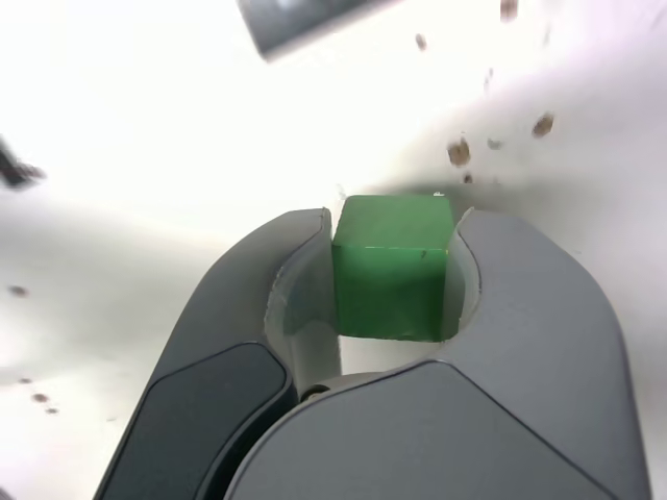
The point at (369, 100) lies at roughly 20 centimeters from the camera.
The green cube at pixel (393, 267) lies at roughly 12 centimeters from the camera.
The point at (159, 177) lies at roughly 24 centimeters from the camera.
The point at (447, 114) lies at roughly 20 centimeters from the camera.
